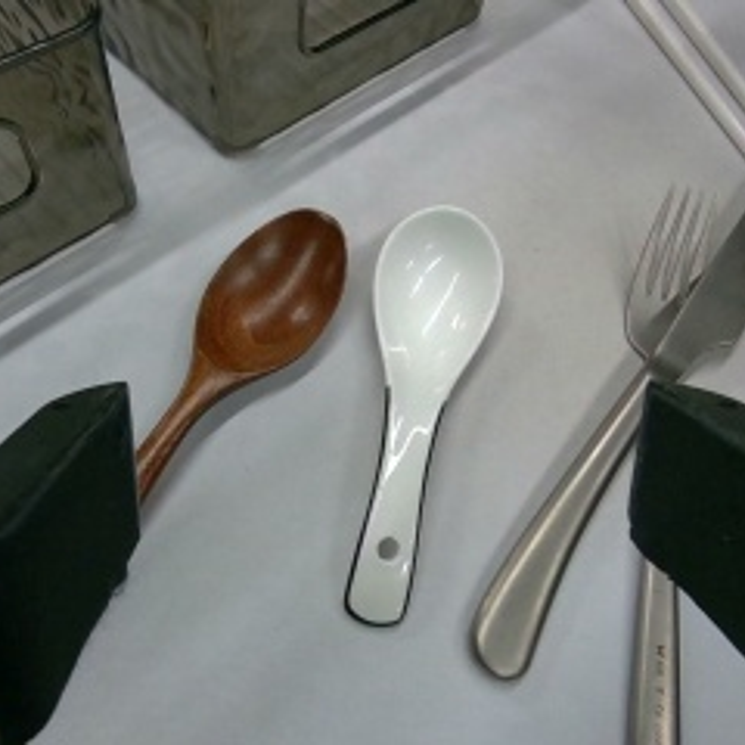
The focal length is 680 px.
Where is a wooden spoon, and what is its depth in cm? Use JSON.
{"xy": [271, 299], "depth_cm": 21.7}
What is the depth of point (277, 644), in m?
0.18
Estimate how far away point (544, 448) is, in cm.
21.5
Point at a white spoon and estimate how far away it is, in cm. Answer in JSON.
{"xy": [439, 259], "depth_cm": 22.7}
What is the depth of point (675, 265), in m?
0.25
